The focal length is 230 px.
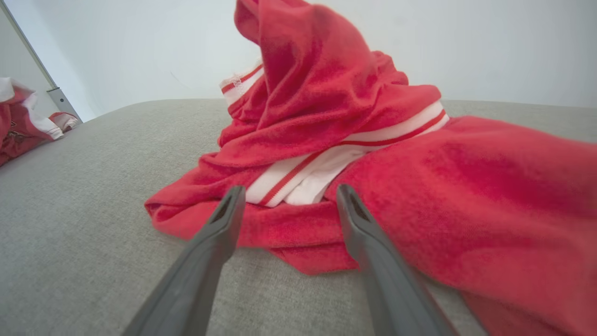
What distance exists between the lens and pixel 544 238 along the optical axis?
0.233 feet

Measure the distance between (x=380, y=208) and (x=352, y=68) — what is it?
6.2cm

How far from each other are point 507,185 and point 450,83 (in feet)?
1.401

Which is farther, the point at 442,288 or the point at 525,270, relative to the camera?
the point at 442,288

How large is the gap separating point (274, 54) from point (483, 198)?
0.320 feet

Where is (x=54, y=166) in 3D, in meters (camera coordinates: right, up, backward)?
(-0.295, 0.024, -0.258)

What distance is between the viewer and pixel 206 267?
70 millimetres

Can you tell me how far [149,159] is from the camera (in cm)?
22.4

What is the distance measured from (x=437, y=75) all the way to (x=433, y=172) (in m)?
0.426

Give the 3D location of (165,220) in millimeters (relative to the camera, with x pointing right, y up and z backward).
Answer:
(-84, -21, -139)

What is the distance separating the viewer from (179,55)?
1.972 feet

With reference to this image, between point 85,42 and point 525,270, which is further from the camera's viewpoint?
point 85,42

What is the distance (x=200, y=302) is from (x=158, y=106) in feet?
1.394

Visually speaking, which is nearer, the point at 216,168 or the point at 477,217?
the point at 477,217

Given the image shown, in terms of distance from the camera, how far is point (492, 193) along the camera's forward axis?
3.23 inches

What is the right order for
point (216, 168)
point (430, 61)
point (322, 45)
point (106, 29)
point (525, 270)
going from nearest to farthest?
1. point (525, 270)
2. point (322, 45)
3. point (216, 168)
4. point (430, 61)
5. point (106, 29)

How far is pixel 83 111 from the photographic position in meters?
0.925

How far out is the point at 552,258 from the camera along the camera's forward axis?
0.230 feet

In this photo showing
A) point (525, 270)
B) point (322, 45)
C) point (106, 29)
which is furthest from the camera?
point (106, 29)

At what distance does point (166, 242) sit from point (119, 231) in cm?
4.5

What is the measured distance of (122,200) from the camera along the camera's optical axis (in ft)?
0.589

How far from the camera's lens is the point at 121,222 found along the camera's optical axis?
6.32 inches

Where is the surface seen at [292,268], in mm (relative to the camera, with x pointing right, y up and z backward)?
(-4, -41, -116)
